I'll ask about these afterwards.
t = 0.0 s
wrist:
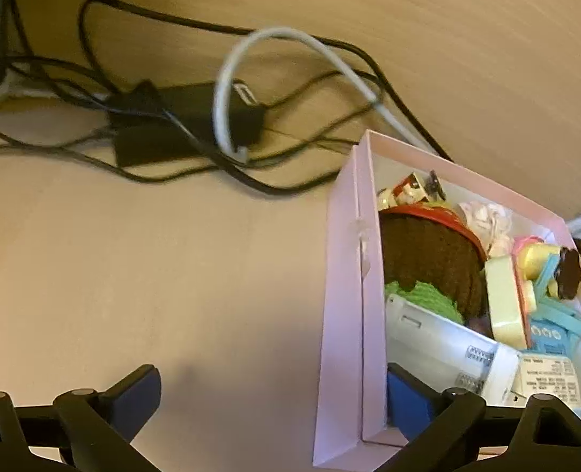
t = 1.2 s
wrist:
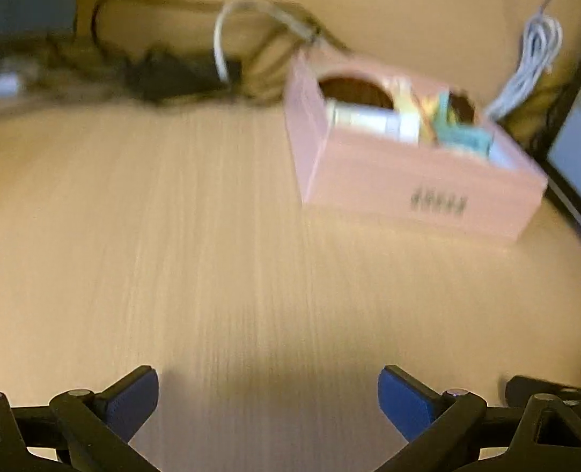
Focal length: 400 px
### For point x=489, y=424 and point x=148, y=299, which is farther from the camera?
Point x=148, y=299.

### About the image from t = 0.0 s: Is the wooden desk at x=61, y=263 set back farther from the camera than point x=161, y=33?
No.

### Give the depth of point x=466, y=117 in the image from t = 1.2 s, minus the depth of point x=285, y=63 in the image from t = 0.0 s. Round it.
8 centimetres.

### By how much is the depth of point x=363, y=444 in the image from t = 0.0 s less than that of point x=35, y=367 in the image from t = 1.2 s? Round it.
2 centimetres.

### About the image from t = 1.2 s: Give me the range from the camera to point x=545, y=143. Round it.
44 centimetres.

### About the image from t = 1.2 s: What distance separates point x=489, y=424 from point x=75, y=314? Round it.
19 centimetres.

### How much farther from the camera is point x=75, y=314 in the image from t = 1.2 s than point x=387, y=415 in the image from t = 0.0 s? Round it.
5 centimetres.

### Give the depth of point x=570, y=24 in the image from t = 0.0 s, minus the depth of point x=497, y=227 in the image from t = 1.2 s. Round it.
-9 centimetres.

